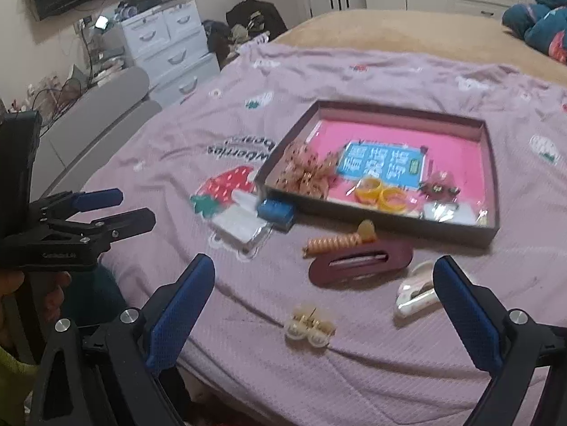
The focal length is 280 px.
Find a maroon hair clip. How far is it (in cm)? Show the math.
Position in the image: (360, 262)
Opposite edges: (309, 272), (412, 250)
Apparent span = √((412 − 309)² + (272 − 250)²) = 105 px
Physical span ≈ 10.9 cm
Depth = focal length × physical span ÷ apparent span = 280 × 10.9 ÷ 105 = 29.1 cm
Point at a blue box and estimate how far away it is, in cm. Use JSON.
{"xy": [275, 212], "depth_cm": 32.4}
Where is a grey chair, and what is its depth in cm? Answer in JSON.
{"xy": [102, 111], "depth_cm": 89.2}
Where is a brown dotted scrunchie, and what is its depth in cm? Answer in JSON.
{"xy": [307, 172], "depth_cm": 37.3}
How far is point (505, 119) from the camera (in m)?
0.43
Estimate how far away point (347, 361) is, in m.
0.21
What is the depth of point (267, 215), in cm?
32.7
